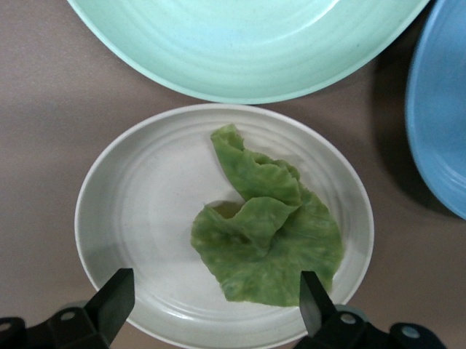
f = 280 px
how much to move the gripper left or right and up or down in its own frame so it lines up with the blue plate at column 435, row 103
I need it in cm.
Right: 13.1 cm, up: 10.6 cm
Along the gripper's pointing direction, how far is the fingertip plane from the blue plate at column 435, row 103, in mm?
~14 mm
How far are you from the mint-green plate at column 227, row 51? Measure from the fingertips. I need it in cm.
~13.3 cm
